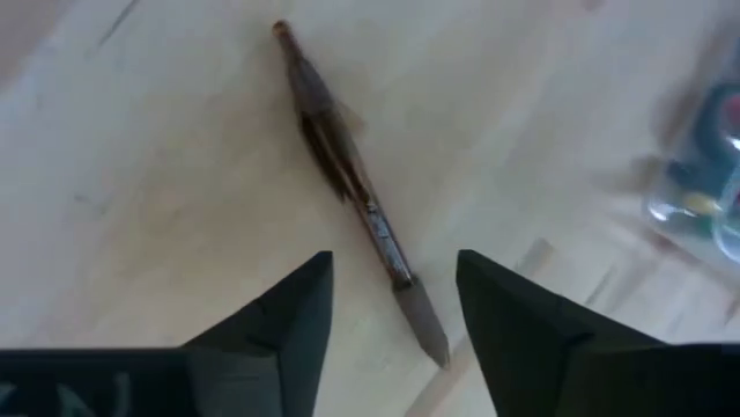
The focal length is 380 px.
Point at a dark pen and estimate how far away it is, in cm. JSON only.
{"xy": [325, 131], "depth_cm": 12.9}
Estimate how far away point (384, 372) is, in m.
0.154
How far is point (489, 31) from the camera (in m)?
0.141
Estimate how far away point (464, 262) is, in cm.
10.1
